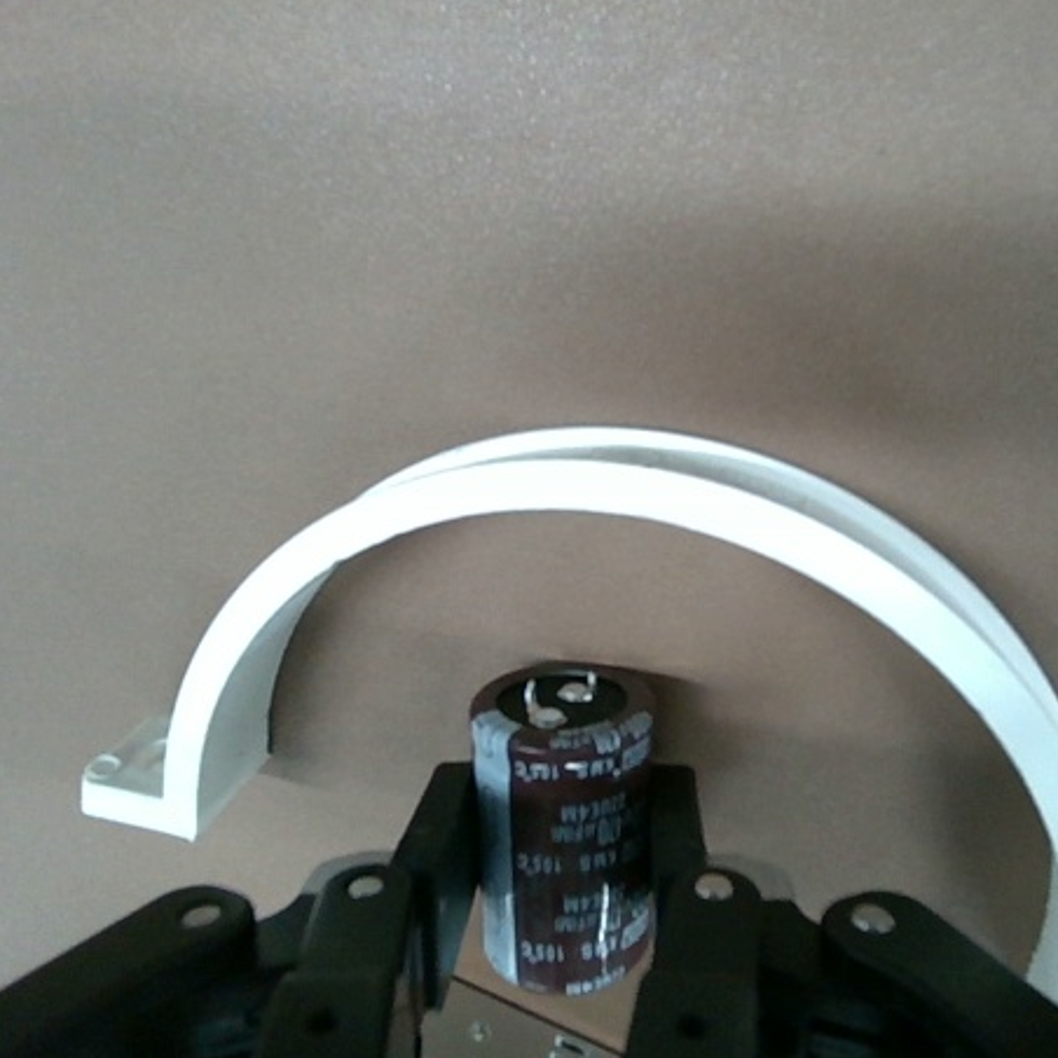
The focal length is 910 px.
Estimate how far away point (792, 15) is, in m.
0.121
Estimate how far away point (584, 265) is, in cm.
13.9
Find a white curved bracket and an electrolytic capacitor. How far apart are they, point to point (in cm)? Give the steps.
White curved bracket: pixel (635, 483), depth ≈ 12.2 cm
Electrolytic capacitor: pixel (562, 752), depth ≈ 13.5 cm
Difference in the image plane ≈ 4.1 cm
Depth difference = 13.5 - 12.2 = 1.3 cm
Distance = √(difference in the image plane² + depth difference²) = √(4.1² + 1.3²) = 4.3 cm
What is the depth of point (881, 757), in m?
0.154
